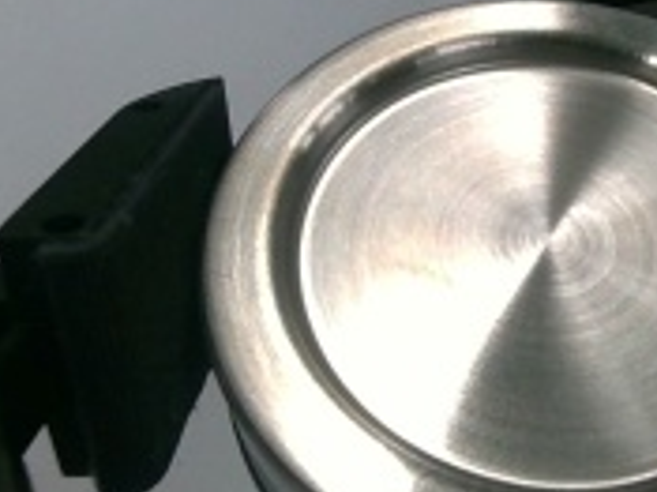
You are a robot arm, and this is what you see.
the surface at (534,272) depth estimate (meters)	0.079
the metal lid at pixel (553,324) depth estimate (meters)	0.076
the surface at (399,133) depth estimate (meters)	0.090
